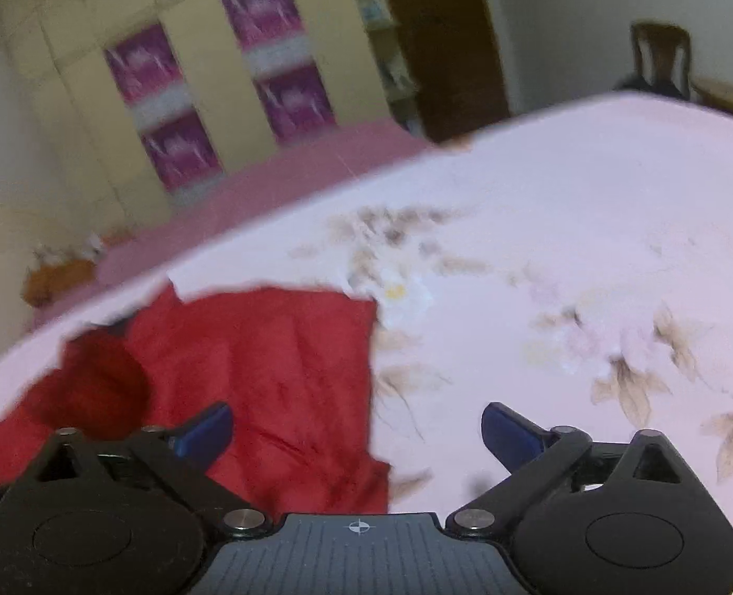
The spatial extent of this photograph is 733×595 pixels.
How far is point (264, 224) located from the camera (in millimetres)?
555

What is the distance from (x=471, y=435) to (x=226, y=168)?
7.890ft

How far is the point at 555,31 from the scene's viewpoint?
202.6 centimetres

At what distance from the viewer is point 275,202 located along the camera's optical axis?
4.582 ft

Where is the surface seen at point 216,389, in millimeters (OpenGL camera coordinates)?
(-117, -71, -285)

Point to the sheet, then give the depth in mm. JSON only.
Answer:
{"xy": [570, 264], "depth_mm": 295}

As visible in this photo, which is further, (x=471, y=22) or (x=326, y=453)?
(x=471, y=22)

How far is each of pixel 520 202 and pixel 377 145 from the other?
1289mm

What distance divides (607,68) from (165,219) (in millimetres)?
2985

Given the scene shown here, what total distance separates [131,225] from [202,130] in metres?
0.782

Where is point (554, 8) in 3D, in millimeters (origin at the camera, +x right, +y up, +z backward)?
(1272, 1969, -1882)

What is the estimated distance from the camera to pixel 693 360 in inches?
7.23

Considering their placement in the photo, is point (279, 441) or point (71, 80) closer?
point (279, 441)

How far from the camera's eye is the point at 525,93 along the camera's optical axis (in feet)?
9.126

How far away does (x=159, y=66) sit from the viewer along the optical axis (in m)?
1.759

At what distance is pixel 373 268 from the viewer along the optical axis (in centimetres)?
38.1

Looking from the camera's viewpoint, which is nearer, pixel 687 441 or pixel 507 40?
pixel 687 441

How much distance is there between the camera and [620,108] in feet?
1.920
